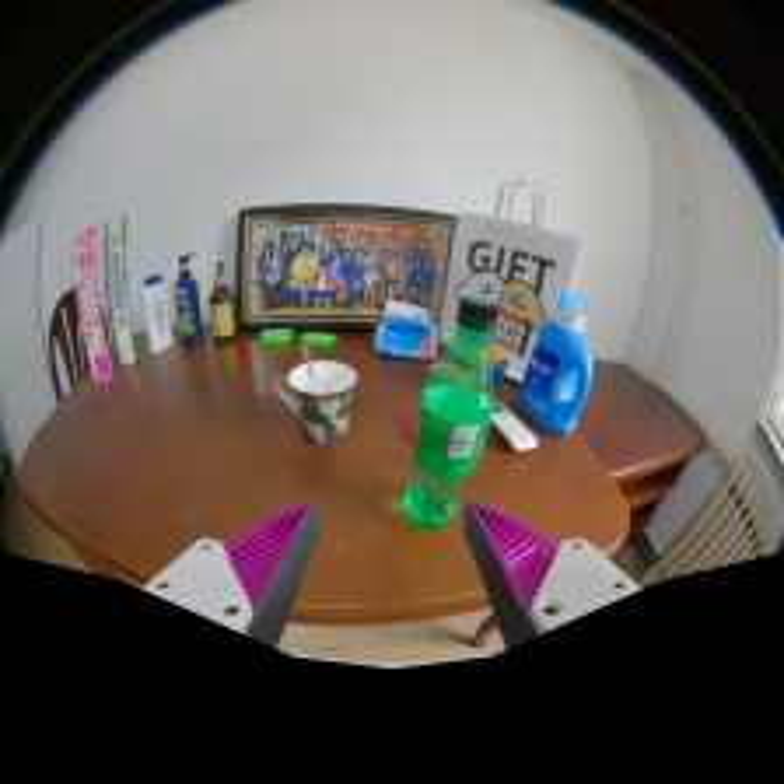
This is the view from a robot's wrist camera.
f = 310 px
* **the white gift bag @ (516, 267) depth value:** 57.5 cm
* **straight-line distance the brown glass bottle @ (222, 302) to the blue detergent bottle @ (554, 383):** 76.5 cm
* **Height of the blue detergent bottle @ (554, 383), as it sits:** 22.3 cm
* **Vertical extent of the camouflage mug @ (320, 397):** 9.1 cm
